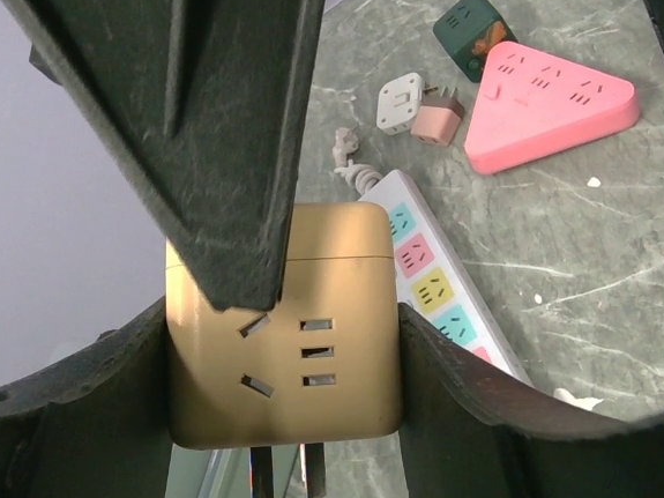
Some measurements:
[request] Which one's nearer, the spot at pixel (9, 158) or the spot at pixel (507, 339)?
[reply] The spot at pixel (507, 339).
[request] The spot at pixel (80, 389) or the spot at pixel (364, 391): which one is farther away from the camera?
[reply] The spot at pixel (364, 391).
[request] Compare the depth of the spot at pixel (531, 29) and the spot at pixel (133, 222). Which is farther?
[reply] The spot at pixel (133, 222).
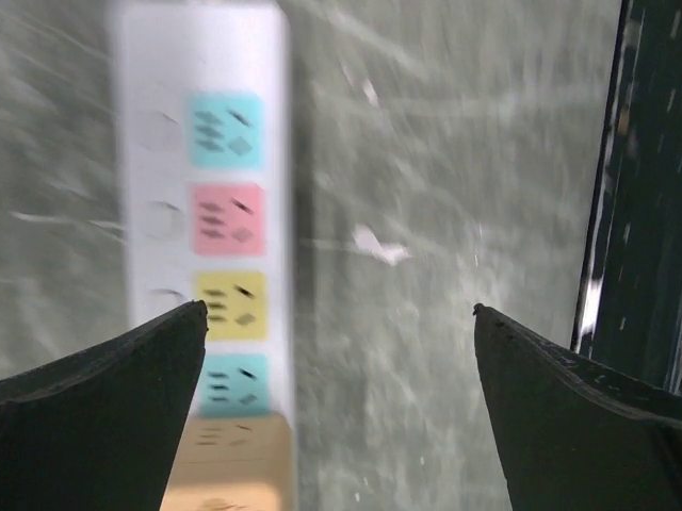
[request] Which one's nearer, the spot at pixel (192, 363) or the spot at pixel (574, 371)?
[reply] The spot at pixel (574, 371).
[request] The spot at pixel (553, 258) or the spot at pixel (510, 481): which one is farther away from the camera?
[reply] The spot at pixel (553, 258).
